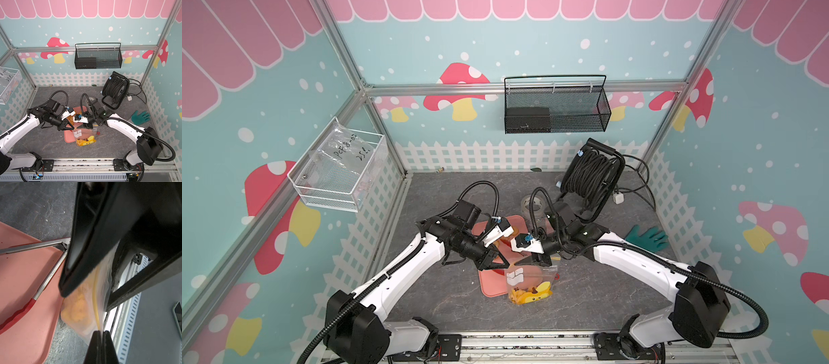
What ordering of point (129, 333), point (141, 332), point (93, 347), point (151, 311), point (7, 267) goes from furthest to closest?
point (151, 311) → point (141, 332) → point (129, 333) → point (7, 267) → point (93, 347)

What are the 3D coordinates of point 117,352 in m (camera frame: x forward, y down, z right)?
(0.325, 0.205, 0.075)

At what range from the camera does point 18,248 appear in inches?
8.40

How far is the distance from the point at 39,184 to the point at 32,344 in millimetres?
317

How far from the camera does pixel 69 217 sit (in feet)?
1.011

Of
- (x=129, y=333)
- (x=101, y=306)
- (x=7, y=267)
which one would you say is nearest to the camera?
(x=101, y=306)

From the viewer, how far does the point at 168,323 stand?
0.485 metres

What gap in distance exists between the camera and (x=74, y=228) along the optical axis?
8.2 centimetres

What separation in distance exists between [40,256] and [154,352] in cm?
46.9

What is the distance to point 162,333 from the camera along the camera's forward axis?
0.451 m

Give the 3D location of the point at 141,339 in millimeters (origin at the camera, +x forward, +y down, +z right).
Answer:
(383, 205, 170)

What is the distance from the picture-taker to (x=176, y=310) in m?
0.513

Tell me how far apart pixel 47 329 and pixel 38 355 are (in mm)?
42

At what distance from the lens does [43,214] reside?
10.86 inches

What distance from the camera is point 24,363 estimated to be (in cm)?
21.7

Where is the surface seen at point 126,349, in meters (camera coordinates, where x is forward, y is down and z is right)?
(0.343, 0.211, 0.106)

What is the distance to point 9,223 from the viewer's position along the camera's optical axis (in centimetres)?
23.8

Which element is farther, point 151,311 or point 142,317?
point 151,311

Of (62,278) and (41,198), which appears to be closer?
(62,278)

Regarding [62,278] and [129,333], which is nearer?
[62,278]

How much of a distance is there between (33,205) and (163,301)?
551mm

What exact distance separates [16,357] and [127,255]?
0.240m

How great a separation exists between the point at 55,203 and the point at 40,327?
0.868 ft
